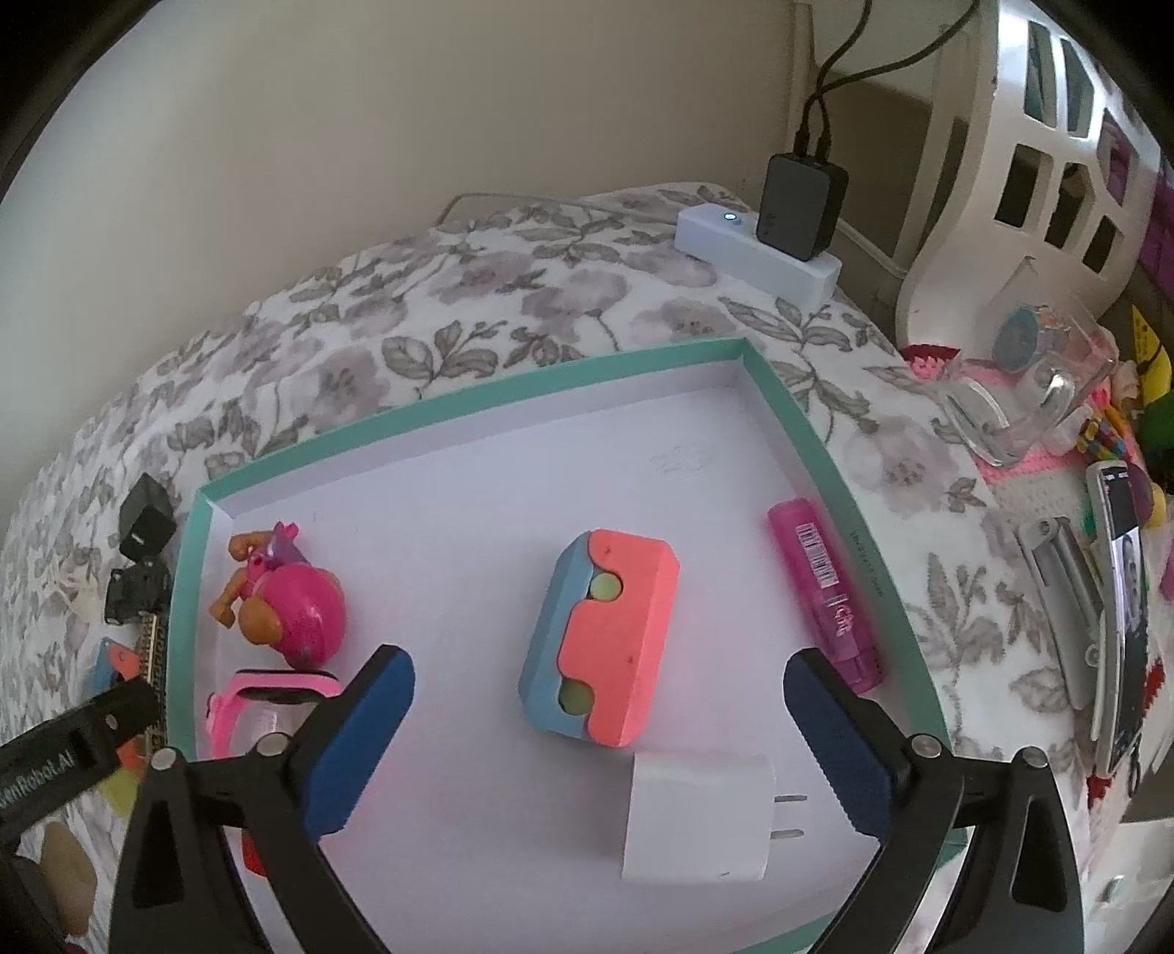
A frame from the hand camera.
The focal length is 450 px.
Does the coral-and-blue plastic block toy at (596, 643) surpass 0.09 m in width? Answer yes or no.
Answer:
no
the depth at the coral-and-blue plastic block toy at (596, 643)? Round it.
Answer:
approx. 14 cm
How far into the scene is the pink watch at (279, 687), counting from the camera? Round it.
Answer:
approx. 13 cm
